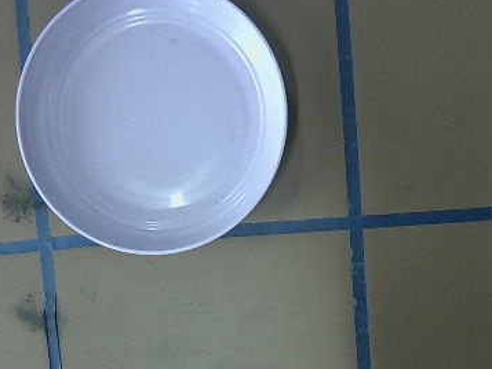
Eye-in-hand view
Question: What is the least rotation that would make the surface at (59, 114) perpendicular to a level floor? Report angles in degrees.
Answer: 63°

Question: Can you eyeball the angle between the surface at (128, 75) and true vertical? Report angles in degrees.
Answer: 87°

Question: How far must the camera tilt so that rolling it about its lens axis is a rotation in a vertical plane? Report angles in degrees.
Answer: 83°

